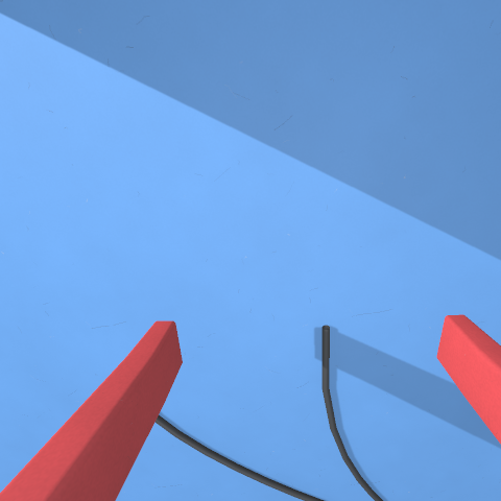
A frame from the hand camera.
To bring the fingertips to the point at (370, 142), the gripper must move 1.1 inches right, 2.9 inches up and 1.6 inches forward.
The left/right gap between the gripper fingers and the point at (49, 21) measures 4.1 inches left.
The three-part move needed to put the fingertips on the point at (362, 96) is 0.9 inches right, 3.7 inches up and 1.6 inches forward.
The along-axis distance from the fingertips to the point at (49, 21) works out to 1.7 inches.
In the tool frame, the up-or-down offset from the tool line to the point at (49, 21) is 4.7 inches up.
